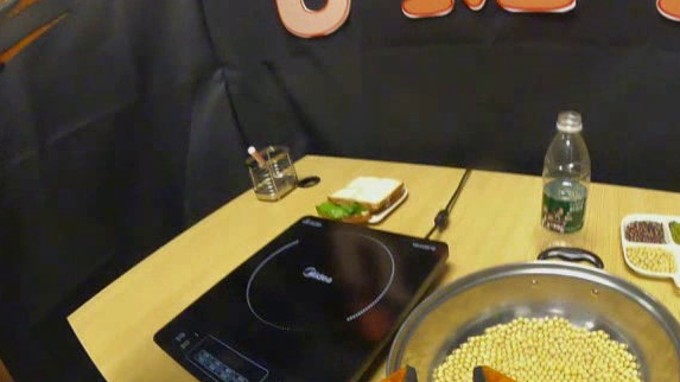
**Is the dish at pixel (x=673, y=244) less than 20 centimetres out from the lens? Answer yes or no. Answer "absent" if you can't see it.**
no

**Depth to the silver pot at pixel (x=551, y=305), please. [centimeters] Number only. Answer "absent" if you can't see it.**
34

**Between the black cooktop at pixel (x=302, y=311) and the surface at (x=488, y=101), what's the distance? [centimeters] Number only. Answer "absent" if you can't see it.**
57

